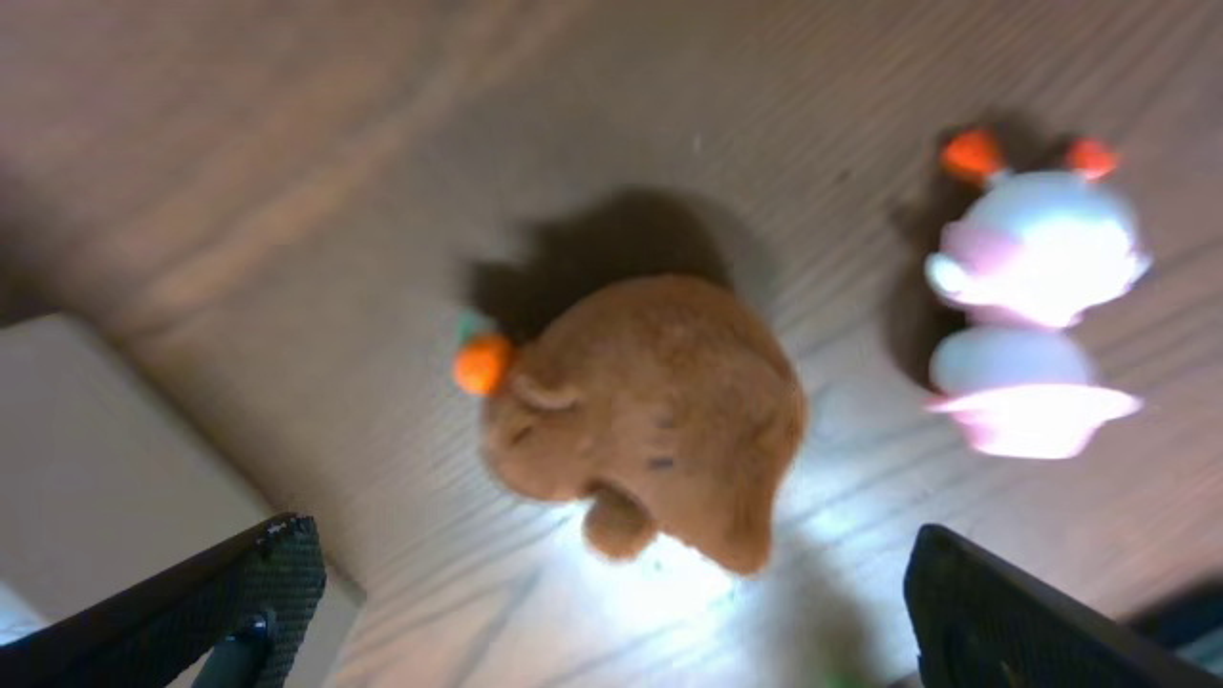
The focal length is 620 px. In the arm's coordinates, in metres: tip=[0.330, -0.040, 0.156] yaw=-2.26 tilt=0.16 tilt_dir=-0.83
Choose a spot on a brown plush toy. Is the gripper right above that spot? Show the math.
Brown plush toy: at (646, 402)
Where the gripper would land: (599, 361)
Offset right in the image ≈ 0.015 m
Offset up in the image ≈ -0.012 m
Image right, in the arm's axes = (cos(yaw), sin(yaw)) = (cos(-2.26), sin(-2.26)) = (-0.636, -0.772)
Image up, in the arm's axes = (-sin(yaw), cos(yaw)) = (0.772, -0.636)
Move = offset right * image right + offset up * image up = 0.015 * (-0.636, -0.772) + (-0.012) * (0.772, -0.636) = (-0.019, -0.004) m
Goal = tip + move = (0.330, -0.040) + (-0.019, -0.004) = (0.311, -0.044) m
Distance to move = sqrt((-0.019)^2 + (-0.004)^2) = 0.019 m
Lined up (within 0.02 m)? 0.019 < 0.02, so yes
